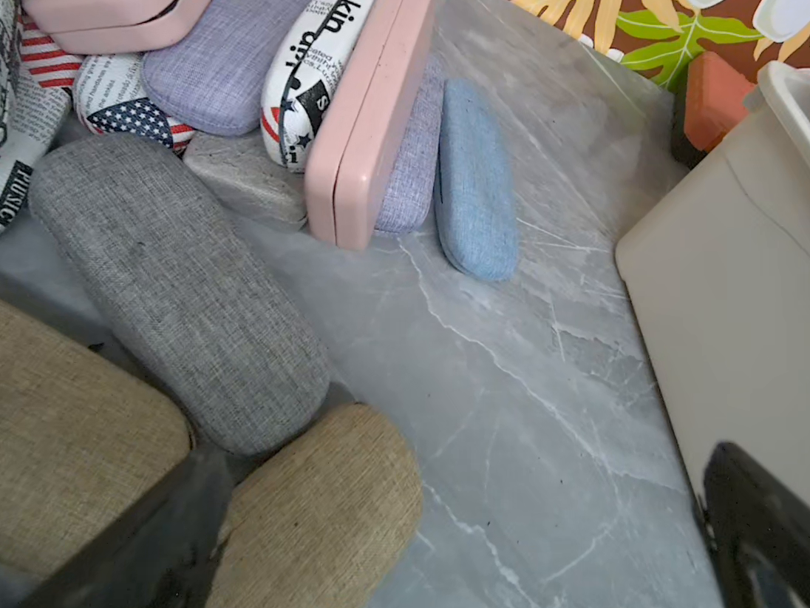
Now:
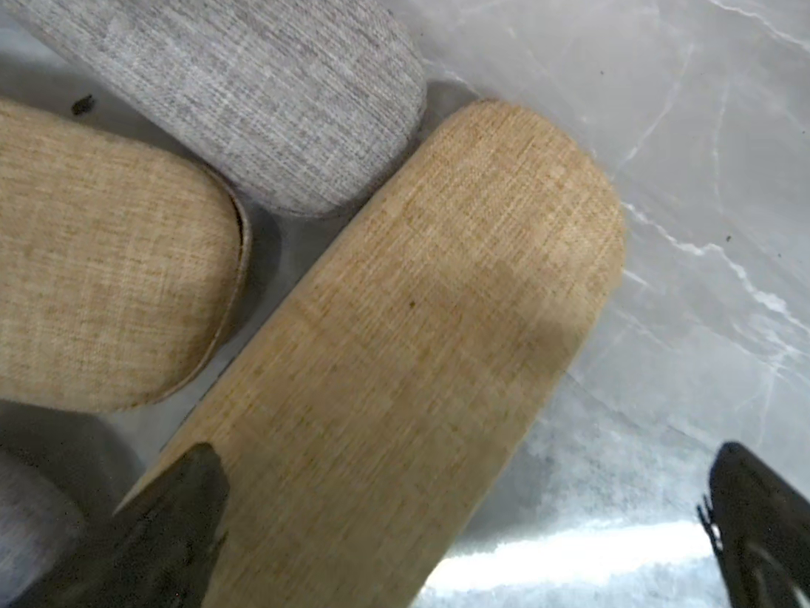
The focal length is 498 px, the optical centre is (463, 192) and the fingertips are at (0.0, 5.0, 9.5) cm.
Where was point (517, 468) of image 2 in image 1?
out of view
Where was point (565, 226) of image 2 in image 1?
[390, 491]
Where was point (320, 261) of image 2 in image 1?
[245, 486]
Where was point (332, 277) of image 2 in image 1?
[252, 498]
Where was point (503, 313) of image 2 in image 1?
[346, 541]
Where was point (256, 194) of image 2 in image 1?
[211, 435]
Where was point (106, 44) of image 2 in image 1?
[158, 326]
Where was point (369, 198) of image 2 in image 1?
[279, 451]
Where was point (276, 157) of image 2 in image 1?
[234, 413]
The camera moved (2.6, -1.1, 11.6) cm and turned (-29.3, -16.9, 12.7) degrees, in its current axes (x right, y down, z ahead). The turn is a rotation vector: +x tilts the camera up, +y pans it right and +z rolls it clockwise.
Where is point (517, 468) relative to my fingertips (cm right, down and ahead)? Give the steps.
In image 1: out of view, so can't triangulate
Depth: about 14.2 cm
Right of the camera: about 1.5 cm
Down from the camera: about 7.4 cm
From the fingertips = (right, down, depth) - fingertips = (1.5, 7.4, 14.2) - (0.0, 5.0, 9.5) = (1.5, 2.4, 4.7) cm
Is that point where the fingertips would close? no
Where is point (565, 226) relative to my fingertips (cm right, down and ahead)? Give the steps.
In image 1: (390, 491)
Lens distortion: small, but non-square pixels can throw off triangulation
Depth: about 12.3 cm
Right of the camera = (x - centre x) * depth / focal length = (565 - 463) * 12.3 / 498 = 2.5 cm
Down from the camera = (y - centre y) * depth / focal length = (226 - 192) * 12.3 / 498 = 0.8 cm
From the fingertips = (right, down, depth) - fingertips = (2.5, 0.8, 12.3) - (0.0, 5.0, 9.5) = (2.5, -4.2, 2.8) cm
Is that point where the fingertips would close? no
